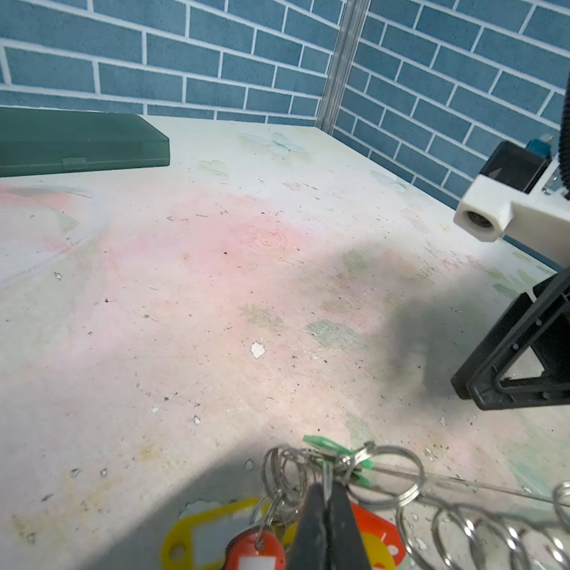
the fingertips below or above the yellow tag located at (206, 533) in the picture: above
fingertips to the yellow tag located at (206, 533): 6.9 cm
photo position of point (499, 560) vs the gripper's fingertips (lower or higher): lower
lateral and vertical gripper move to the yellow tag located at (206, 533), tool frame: left 4.7 cm and down 4.7 cm
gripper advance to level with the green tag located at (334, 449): 6.8 cm
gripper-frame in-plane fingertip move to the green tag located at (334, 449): right 0.8 cm and down 5.9 cm
